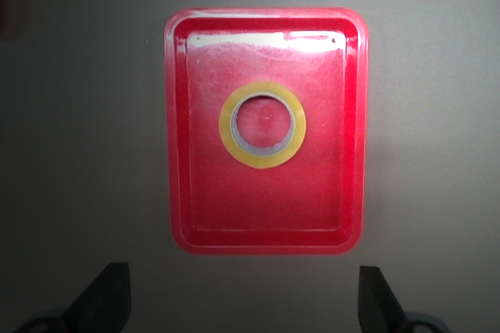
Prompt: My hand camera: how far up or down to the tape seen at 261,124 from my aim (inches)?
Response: Roughly 1.0in up.

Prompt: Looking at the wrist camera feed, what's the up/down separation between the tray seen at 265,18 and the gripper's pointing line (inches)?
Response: Moving 6.5in up aligns it.

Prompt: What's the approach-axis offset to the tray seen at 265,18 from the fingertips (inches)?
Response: 14.2in.

